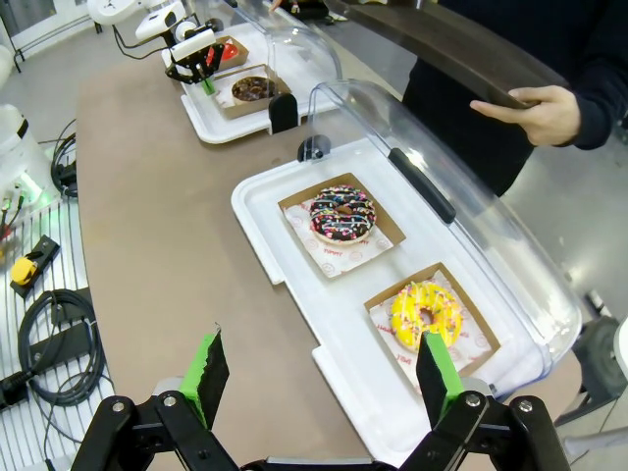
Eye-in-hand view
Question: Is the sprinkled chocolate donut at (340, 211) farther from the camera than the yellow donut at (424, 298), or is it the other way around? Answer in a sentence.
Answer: Checking the sprinkled chocolate donut at (340, 211) against the yellow donut at (424, 298), the farther from the camera turns out to be the sprinkled chocolate donut.

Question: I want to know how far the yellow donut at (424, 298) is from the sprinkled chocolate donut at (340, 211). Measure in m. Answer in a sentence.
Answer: In the real scene, the yellow donut at (424, 298) and the sprinkled chocolate donut at (340, 211) are separated by 0.166 meters, point to point.

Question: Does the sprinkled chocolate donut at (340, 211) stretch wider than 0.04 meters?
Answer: Yes

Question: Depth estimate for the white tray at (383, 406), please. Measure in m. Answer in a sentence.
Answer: The camera sees the white tray at (383, 406) at a depth of 0.386 meters.

